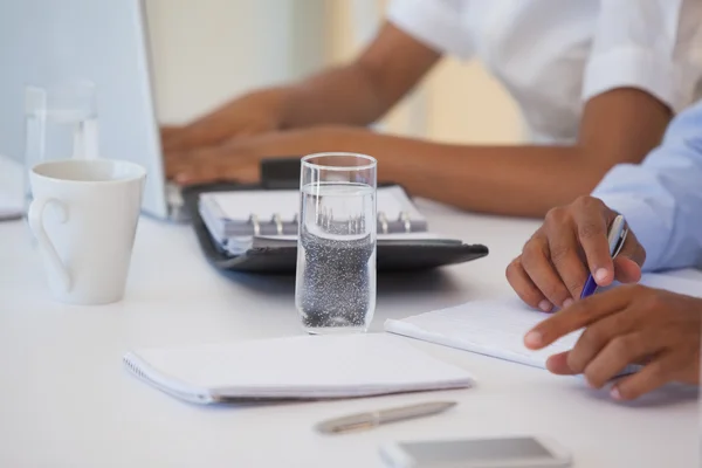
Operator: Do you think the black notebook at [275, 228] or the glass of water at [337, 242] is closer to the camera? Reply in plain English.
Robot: Of the black notebook at [275, 228] and the glass of water at [337, 242], the one in front from the camera's view is the glass of water.
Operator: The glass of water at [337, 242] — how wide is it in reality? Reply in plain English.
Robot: The glass of water at [337, 242] measures 0.06 m across.
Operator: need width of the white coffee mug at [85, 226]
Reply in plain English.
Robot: The width across the white coffee mug at [85, 226] works out to 0.08 m.
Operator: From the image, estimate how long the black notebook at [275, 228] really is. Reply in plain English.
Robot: Measured end to end, the black notebook at [275, 228] is approximately 0.26 m.
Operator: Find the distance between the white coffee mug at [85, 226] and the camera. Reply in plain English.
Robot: The distance between the lens and the white coffee mug at [85, 226] is 1.29 m.
